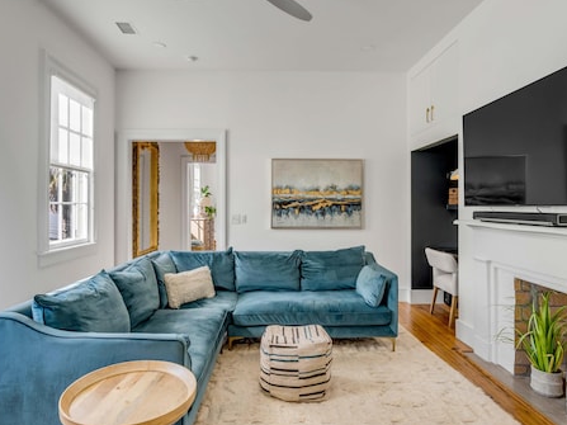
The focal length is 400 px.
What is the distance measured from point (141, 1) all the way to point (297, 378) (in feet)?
10.4

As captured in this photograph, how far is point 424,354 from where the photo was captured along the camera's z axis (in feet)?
11.0

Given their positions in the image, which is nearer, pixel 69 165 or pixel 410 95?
pixel 69 165

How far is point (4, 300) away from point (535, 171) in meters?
3.76

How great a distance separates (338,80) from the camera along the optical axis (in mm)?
5102

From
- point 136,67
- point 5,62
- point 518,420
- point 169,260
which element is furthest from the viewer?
point 136,67

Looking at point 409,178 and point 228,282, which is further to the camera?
point 409,178

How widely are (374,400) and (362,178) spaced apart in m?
3.06

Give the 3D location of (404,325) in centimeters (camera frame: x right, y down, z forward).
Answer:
(123, 115, 414)

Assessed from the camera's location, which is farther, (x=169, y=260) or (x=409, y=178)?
(x=409, y=178)

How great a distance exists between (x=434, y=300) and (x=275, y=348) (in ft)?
8.39

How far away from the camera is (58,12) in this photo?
3456 millimetres

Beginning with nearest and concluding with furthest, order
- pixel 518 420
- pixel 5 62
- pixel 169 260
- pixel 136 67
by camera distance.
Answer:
pixel 518 420 < pixel 5 62 < pixel 169 260 < pixel 136 67

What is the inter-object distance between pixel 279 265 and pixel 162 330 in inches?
58.2

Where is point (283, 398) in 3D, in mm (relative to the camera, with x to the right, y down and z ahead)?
(-3, 1155, 2495)

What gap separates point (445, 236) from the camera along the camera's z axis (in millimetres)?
5058

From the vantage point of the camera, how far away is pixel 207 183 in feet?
29.5

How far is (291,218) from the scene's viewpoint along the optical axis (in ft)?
16.6

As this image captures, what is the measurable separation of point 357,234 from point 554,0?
10.3 feet

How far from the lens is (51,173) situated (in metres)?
3.68

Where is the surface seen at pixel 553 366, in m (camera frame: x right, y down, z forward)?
(1.73, 0.99, 2.65)

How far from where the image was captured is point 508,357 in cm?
304

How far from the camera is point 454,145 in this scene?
4796 mm
